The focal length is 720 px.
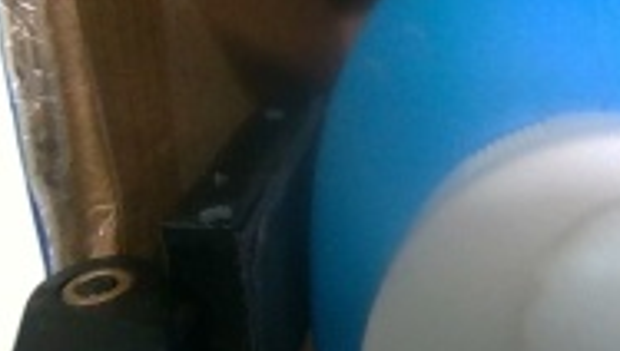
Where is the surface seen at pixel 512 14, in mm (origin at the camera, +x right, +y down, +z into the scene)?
(20, -16, 69)

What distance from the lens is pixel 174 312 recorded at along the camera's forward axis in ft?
0.228

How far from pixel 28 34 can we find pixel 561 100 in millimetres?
52

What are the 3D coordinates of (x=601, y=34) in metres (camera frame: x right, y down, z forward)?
(0.028, -0.014, 0.066)

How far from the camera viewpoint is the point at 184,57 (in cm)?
9.6

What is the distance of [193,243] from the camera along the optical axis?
0.072m

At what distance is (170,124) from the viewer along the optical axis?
8.4cm

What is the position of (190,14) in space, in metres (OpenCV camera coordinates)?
(-0.017, -0.023, 0.107)

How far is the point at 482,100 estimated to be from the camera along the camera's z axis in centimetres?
6.8

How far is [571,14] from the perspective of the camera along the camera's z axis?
2.63 inches

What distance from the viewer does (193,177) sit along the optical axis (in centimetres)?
9.0

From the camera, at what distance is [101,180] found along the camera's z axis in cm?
7.5

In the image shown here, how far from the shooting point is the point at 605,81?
65 mm

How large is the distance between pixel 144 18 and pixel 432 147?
0.141 feet
